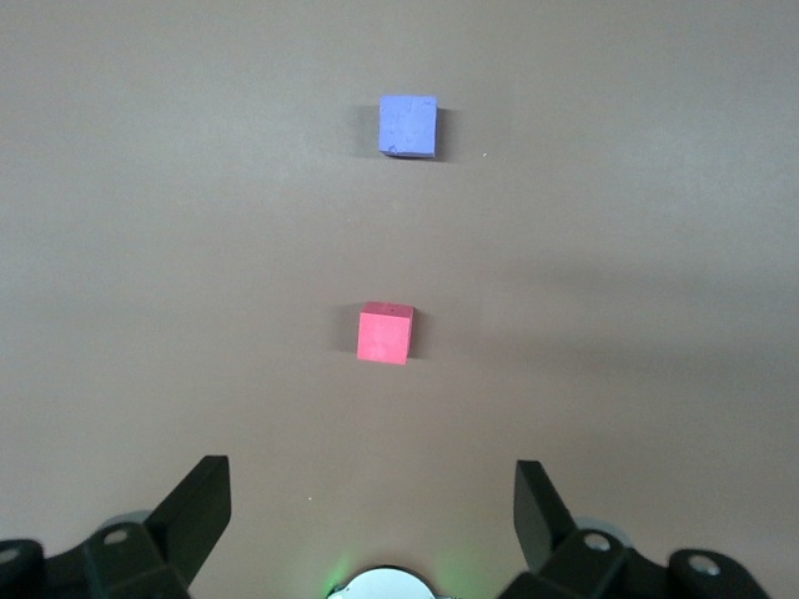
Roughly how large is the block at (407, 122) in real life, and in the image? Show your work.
Real span ≈ 6.2 cm
Endpoints: (406, 157), (408, 97)
Span in the image = √((408 - 406)² + (157 - 97)²) = 60 px
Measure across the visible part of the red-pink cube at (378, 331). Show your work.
Real span ≈ 6.2 cm
Endpoints: (358, 329), (410, 335)
Span in the image = √((410 - 358)² + (335 - 329)²) = 52 px
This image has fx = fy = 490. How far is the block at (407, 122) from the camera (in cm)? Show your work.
Depth = focal length × real span / span in the image = 490 × 6.2 / 60 = 50.6 cm
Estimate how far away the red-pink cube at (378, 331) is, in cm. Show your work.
Depth = focal length × real span / span in the image = 490 × 6.2 / 52 = 58.4 cm
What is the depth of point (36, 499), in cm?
73.0
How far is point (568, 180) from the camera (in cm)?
57.7
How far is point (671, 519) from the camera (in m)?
0.661
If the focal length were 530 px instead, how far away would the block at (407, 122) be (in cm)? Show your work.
Depth = focal length × real span / span in the image = 530 × 6.2 / 60 = 54.8 cm
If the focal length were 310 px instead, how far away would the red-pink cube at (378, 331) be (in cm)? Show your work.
Depth = focal length × real span / span in the image = 310 × 6.2 / 52 = 37.0 cm
